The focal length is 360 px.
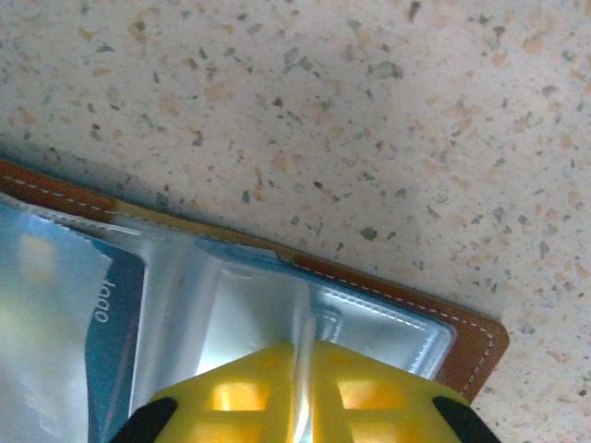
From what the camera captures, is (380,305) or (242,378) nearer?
(242,378)

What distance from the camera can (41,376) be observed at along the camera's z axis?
9.6 centimetres

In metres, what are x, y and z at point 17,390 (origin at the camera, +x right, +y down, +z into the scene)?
(-0.076, 0.045, 0.098)

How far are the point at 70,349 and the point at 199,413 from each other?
0.177 feet

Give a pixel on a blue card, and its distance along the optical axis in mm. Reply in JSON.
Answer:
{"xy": [114, 318], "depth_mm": 91}

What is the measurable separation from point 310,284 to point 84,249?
5.5cm

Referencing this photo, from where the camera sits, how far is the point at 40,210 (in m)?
0.084

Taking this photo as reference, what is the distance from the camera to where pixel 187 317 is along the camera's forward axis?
3.61 inches

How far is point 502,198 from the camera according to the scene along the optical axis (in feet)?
0.274

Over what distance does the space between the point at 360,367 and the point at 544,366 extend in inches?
2.36

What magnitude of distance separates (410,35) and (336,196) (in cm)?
3.7

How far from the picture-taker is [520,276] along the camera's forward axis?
0.294 ft

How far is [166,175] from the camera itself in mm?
86

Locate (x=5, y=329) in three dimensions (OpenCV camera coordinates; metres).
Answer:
(-0.075, 0.027, 0.092)

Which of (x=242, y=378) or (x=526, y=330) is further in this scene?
(x=526, y=330)

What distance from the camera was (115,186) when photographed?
0.088 meters

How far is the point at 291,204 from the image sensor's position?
0.087m

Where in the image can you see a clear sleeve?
[249, 305]
